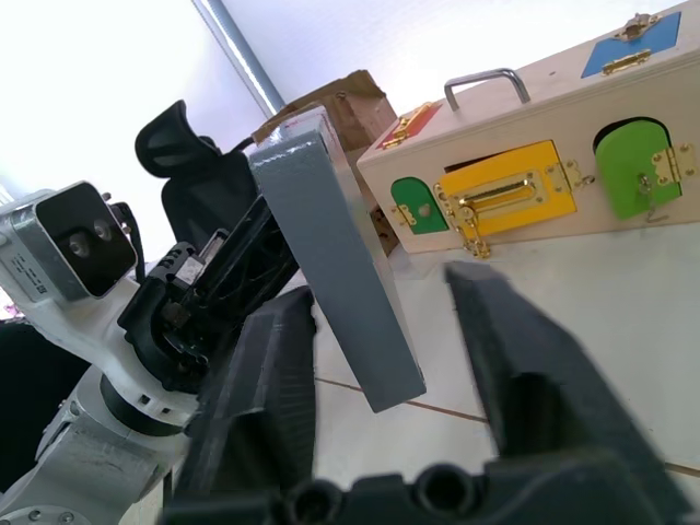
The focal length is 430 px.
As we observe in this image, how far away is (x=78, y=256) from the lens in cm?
14.8

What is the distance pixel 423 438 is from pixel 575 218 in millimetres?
227

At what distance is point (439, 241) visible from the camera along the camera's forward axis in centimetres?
46.5

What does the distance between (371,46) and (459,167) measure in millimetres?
470

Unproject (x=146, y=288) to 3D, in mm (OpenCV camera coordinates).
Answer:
(-76, 10, 157)

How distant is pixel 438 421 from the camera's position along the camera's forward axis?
11.74 inches

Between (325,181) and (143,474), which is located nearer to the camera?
(325,181)

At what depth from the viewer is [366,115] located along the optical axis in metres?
0.60

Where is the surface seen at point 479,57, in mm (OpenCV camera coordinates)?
(195, -315, 664)

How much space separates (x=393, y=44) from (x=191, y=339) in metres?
0.71

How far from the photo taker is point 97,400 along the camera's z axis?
0.18 metres

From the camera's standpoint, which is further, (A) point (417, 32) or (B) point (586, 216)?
(A) point (417, 32)

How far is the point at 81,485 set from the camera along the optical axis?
0.586ft

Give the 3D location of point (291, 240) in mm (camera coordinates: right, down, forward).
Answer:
(-13, -4, 87)

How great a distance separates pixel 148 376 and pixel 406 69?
0.72m

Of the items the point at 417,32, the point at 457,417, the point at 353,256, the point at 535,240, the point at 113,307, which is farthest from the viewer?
the point at 417,32

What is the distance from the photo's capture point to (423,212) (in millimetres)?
447

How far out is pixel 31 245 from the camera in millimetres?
140

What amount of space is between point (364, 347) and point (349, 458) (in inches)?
9.34

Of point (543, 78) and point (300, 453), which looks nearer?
point (300, 453)

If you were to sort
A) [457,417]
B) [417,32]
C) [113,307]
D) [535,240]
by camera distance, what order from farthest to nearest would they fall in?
1. [417,32]
2. [535,240]
3. [457,417]
4. [113,307]

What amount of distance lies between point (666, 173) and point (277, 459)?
347 millimetres

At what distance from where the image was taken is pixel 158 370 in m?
0.16
